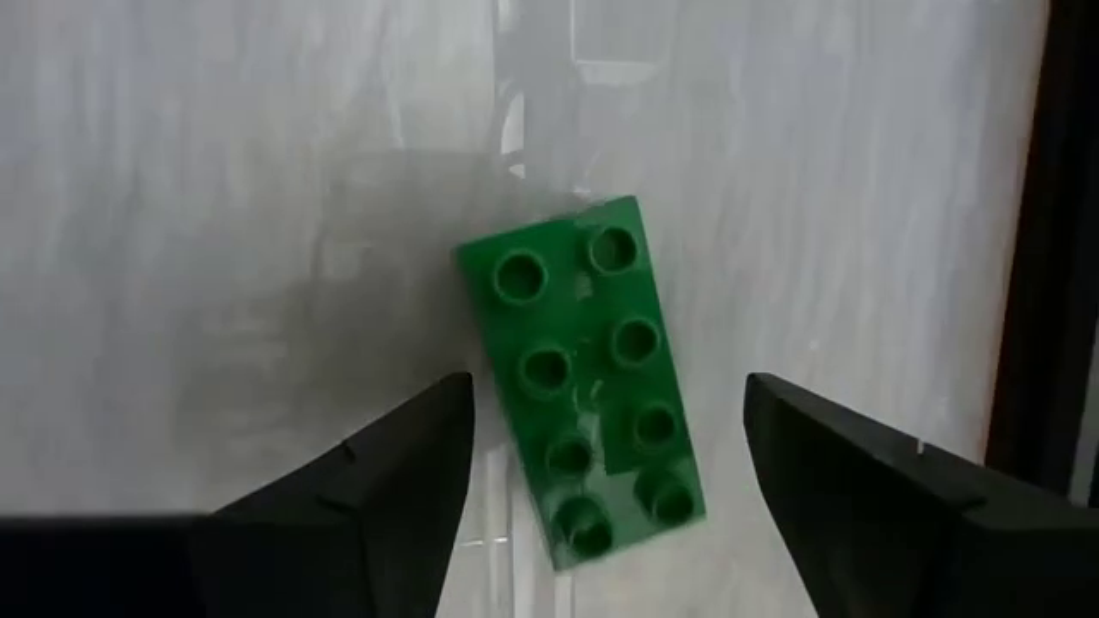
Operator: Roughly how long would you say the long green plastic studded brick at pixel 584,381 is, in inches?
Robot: 2.4 inches end to end.
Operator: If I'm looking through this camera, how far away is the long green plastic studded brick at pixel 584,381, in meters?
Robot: Estimated at 0.099 meters.
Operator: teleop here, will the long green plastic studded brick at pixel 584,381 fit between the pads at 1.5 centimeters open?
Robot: Nope
